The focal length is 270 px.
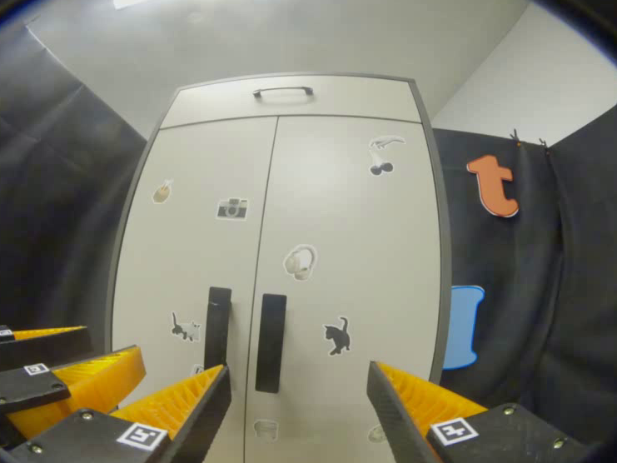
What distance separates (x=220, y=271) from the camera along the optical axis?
352 millimetres

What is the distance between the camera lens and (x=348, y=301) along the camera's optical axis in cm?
32.1

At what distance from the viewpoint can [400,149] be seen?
387 mm

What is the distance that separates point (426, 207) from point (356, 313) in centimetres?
19.2

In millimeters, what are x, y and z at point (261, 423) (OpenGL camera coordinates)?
(-63, -303, -275)

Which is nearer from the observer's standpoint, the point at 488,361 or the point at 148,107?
the point at 488,361

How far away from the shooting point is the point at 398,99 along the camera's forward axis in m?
0.430

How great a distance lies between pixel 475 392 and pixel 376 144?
0.869 m

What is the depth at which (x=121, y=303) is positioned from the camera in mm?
343

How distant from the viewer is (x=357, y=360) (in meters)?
0.295

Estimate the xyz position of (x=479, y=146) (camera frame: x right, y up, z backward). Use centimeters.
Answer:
(64.3, 38.3, -80.5)

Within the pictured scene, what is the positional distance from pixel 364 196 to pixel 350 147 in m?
0.099

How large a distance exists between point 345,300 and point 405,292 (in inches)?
3.16

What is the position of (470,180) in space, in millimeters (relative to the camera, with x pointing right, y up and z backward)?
(549, 211, -771)

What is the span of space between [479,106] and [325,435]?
189.7 cm

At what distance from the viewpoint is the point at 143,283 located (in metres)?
0.354

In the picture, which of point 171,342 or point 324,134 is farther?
point 324,134

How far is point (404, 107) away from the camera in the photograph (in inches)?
16.53

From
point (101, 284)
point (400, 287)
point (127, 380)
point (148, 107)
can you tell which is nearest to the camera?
point (127, 380)

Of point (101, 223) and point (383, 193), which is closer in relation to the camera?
point (383, 193)

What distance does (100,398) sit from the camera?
3.05 inches

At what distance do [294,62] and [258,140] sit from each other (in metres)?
1.564

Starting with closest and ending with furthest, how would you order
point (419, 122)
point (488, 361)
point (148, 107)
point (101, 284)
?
1. point (419, 122)
2. point (488, 361)
3. point (101, 284)
4. point (148, 107)
